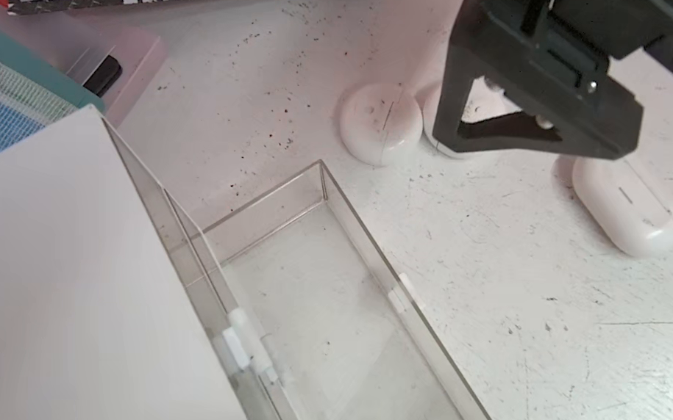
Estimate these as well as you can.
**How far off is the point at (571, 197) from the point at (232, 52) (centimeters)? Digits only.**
23.4

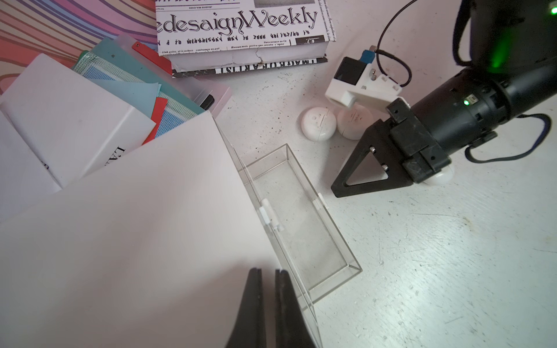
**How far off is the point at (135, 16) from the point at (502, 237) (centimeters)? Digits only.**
63.8

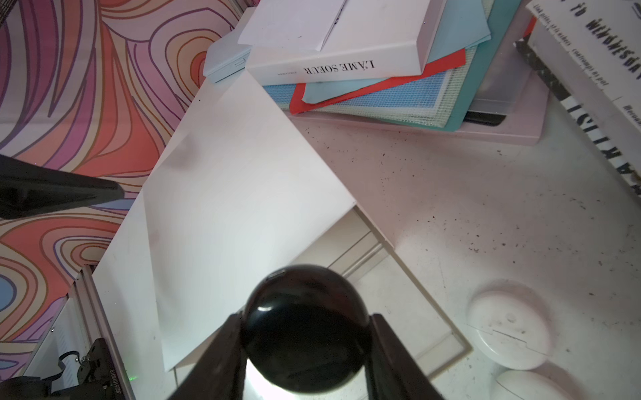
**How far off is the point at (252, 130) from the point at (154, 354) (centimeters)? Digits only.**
38.0

